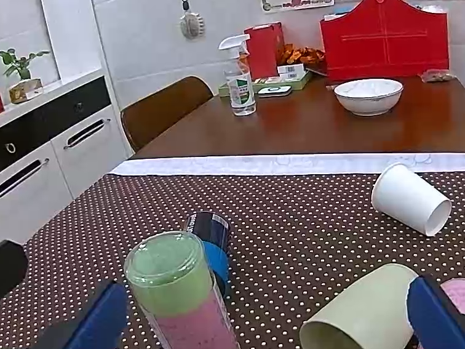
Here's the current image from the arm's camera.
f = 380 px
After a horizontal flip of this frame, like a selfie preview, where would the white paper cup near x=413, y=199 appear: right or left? Left.
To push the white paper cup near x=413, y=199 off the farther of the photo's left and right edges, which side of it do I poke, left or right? Right.
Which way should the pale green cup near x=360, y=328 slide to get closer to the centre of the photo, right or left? Left.
